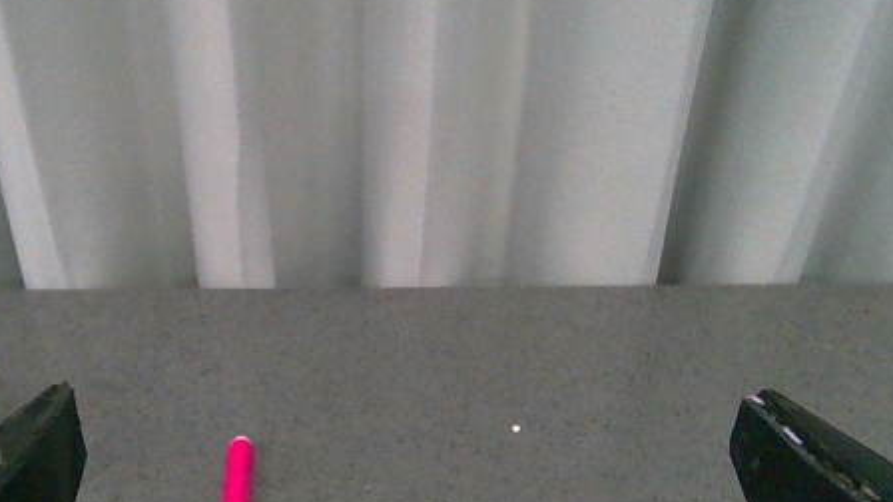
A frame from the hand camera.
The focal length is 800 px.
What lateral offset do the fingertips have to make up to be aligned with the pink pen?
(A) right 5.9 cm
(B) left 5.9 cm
(B)
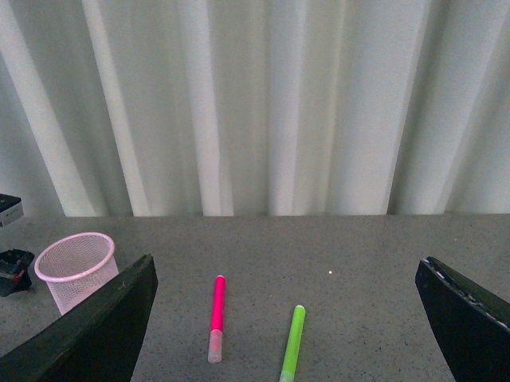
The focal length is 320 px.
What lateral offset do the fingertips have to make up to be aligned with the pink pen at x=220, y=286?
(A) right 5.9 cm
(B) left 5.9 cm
(B)
